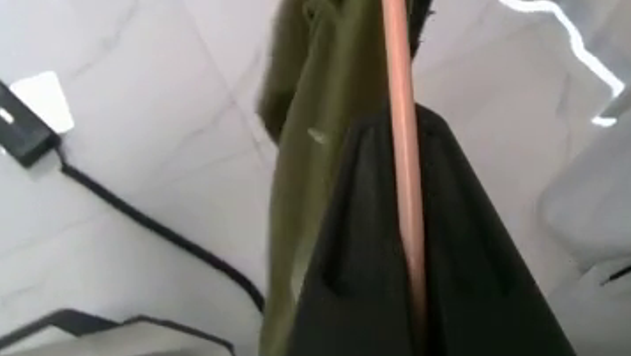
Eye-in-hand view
depth to the spot at (152, 116) = 137 centimetres
the spot at (7, 117) observed depth = 131 centimetres
the spot at (45, 232)–the spot at (149, 29) distance = 56 centimetres
